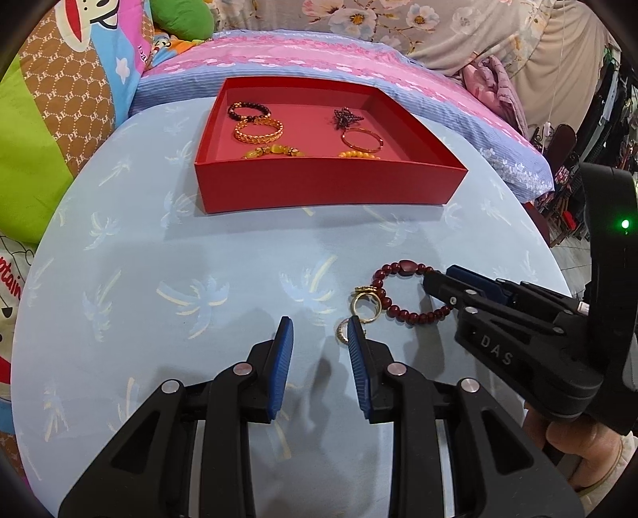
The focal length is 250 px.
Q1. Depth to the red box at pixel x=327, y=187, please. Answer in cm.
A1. 18.8 cm

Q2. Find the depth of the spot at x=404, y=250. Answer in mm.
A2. 195 mm

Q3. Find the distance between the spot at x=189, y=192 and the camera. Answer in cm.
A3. 19.3 cm

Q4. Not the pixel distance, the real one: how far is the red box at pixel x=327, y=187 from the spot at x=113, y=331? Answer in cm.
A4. 19.3 cm

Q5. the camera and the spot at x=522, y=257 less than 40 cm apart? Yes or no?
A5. yes

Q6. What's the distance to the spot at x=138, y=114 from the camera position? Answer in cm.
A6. 28.4 cm

